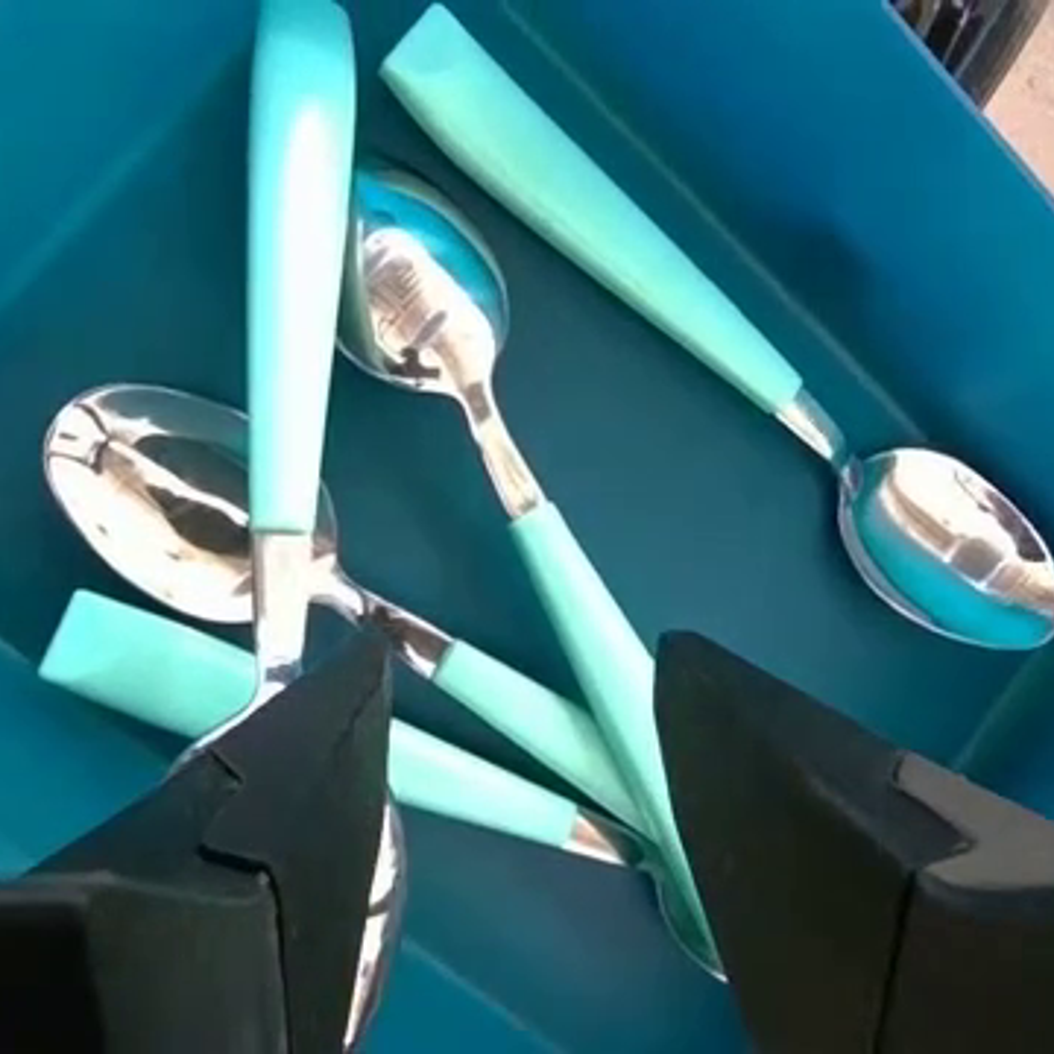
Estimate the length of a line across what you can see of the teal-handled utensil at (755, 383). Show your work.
Actual span ≈ 19.3 cm
Opposite edges: (386, 61), (1046, 637)
Span in pixels = √((1046 − 386)² + (637 − 61)²) = 876 px
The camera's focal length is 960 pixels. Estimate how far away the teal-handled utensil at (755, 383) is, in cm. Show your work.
Distance = focal length × actual span / span in pixels = 960 × 19.3 / 876 = 21.2 cm
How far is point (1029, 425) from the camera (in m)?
0.21
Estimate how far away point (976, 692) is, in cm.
23.8
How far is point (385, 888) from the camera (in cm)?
14.1
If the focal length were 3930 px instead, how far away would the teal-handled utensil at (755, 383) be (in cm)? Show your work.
Distance = focal length × actual span / span in pixels = 3930 × 19.3 / 876 = 86.6 cm
